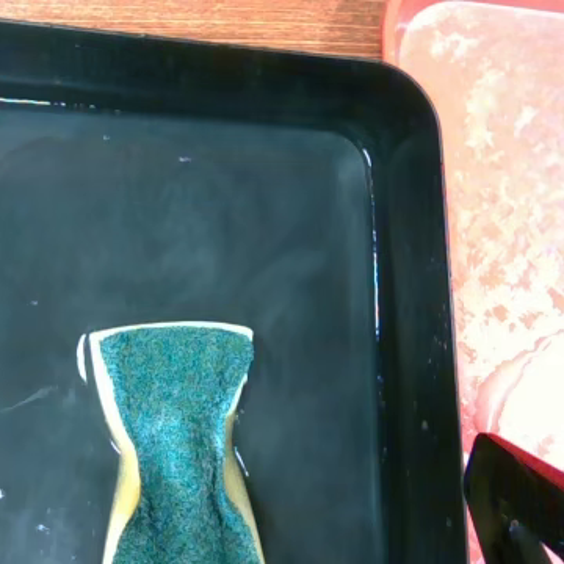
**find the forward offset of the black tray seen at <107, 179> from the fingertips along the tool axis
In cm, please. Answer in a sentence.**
Measured along the approach axis, the fingertips are short of the black tray seen at <107, 179> by 12.0 centimetres.

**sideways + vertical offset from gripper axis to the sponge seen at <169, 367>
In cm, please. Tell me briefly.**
Shift 1.3 centimetres to the left and 2.2 centimetres down.

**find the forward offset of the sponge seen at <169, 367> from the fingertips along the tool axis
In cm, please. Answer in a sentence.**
Measured along the approach axis, the fingertips are short of the sponge seen at <169, 367> by 6.1 centimetres.

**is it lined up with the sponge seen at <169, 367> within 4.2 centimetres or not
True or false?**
True.

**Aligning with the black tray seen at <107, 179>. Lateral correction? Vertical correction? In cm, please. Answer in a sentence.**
The lateral and vertical move bringing the gripper in line with the black tray seen at <107, 179> is 4.0 centimetres to the left and 2.2 centimetres up.

